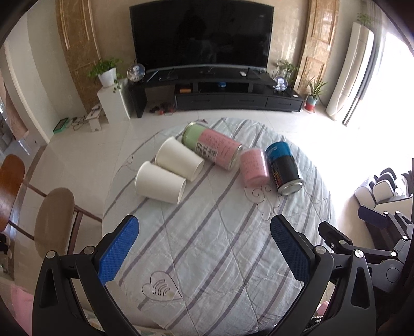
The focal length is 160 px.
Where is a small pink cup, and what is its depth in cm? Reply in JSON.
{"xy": [254, 167], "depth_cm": 30.8}
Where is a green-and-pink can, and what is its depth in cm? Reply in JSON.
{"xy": [212, 146], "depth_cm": 33.4}
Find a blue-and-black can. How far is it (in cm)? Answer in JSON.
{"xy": [284, 168], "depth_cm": 30.3}
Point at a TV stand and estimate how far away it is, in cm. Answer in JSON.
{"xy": [219, 93], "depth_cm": 153.0}
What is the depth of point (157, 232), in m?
0.280
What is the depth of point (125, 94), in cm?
145.9
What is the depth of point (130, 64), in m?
1.422
